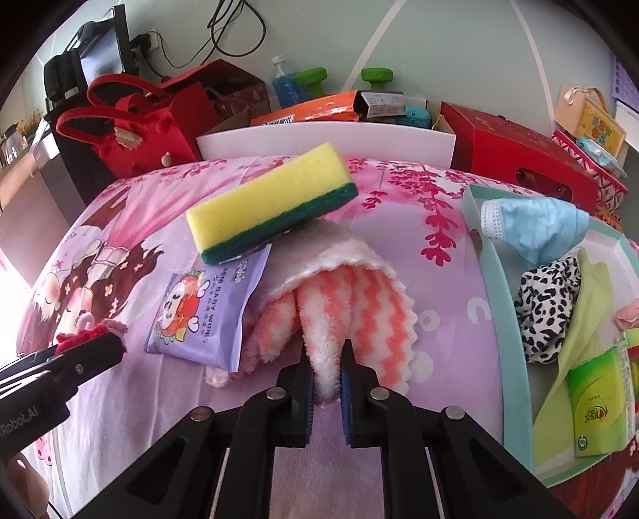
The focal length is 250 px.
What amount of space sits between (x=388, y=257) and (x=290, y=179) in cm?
9.1

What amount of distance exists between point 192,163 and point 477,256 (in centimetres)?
44.5

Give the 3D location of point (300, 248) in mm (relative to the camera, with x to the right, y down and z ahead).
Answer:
(-12, -17, 124)

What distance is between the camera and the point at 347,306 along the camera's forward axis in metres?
0.125

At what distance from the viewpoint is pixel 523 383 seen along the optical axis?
8.1cm

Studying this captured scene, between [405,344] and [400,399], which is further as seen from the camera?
[405,344]

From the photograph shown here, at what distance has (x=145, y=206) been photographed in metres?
0.261

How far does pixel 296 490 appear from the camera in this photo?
3.34 inches

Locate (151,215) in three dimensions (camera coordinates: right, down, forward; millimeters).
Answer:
(-214, -83, 244)

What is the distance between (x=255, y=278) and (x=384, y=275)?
65mm

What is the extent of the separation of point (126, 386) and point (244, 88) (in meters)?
0.630

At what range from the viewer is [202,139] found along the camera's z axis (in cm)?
33.1

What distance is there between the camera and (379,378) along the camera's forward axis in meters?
0.115

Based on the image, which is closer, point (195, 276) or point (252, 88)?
point (195, 276)

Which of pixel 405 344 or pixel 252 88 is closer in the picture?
pixel 405 344

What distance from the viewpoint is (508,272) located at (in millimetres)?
152

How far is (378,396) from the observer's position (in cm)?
7.6
